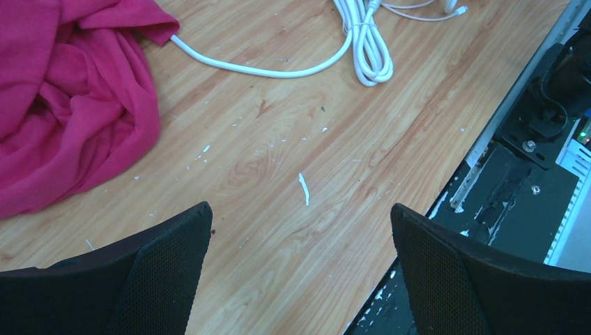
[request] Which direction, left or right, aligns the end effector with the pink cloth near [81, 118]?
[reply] left
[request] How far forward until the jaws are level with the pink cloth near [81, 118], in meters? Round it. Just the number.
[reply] 0.11
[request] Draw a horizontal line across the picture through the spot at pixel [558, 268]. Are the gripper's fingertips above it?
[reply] yes
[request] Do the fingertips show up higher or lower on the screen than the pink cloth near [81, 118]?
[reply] lower
